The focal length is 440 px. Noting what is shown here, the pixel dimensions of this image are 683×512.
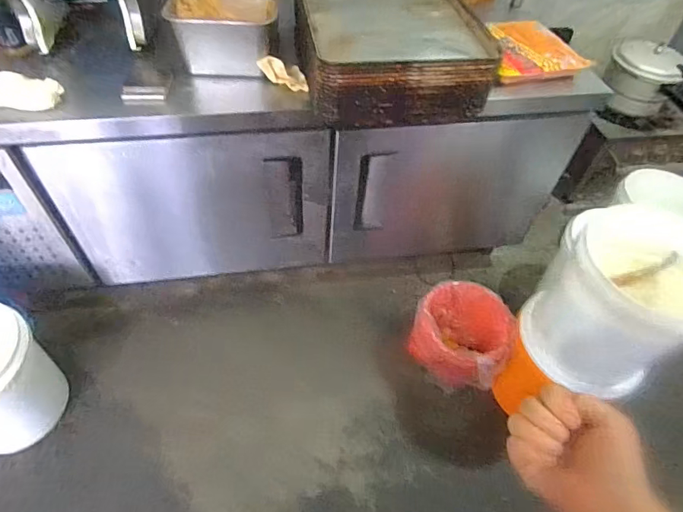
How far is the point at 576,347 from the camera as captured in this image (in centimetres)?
107.6

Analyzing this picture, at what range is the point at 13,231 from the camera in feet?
3.936

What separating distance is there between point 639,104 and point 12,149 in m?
2.173

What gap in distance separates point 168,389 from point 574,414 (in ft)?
4.242

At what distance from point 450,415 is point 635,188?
3.311 feet

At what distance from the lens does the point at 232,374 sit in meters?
1.411

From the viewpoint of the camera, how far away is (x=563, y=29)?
5.900ft

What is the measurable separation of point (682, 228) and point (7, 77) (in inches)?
62.33

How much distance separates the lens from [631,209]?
1.065m

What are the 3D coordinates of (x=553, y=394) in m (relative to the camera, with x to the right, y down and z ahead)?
(0.179, 0.117, 0.379)

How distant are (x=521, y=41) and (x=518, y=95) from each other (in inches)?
8.19

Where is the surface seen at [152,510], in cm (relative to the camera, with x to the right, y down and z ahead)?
(-52.2, 69.9, 122.9)

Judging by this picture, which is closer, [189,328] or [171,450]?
[171,450]

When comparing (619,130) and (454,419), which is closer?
(454,419)

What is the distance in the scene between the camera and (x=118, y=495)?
1240 millimetres

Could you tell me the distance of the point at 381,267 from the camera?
179.2cm

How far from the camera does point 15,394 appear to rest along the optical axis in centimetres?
111.6

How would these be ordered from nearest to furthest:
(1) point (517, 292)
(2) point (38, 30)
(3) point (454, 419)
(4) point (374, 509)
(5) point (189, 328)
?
(2) point (38, 30), (4) point (374, 509), (3) point (454, 419), (5) point (189, 328), (1) point (517, 292)

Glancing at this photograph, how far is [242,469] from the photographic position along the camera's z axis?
1.288 m

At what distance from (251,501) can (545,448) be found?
1.107 metres

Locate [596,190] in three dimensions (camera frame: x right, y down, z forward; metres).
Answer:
(1.064, -0.278, 1.840)

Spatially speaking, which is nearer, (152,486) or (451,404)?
(152,486)

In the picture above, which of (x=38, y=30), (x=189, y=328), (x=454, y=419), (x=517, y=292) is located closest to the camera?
(x=38, y=30)
